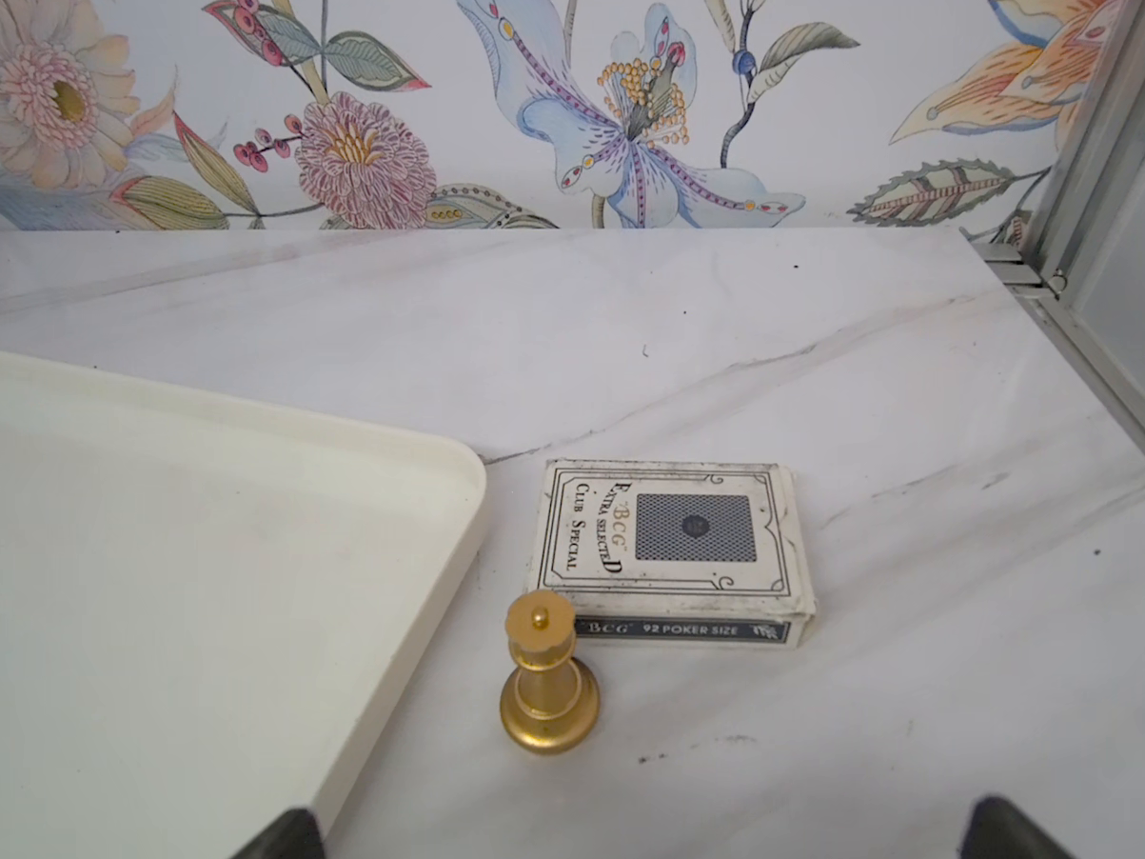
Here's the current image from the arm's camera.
(1) Which half of the photo should I crop off to keep the part of the white tray at (99, 593), left or right?
Solution: right
(2) To tow the white tray at (99, 593) further from the centre of the photo, which side of it should the rope be tied to, left or right?
Solution: left
